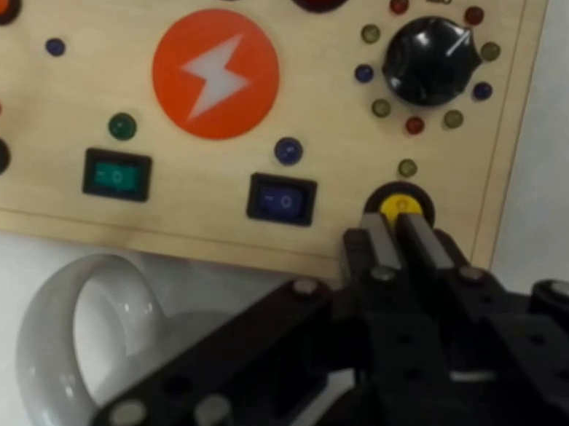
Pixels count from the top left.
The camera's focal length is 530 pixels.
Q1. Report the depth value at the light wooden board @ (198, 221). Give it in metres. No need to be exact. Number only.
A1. 0.17

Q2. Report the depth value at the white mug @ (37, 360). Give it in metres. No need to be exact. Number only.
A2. 0.13

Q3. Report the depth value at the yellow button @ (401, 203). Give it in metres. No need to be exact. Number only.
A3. 0.17

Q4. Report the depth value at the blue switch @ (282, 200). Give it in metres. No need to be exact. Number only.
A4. 0.17

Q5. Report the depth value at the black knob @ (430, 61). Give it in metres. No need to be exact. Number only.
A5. 0.15

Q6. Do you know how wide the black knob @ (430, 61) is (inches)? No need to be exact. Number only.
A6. 1

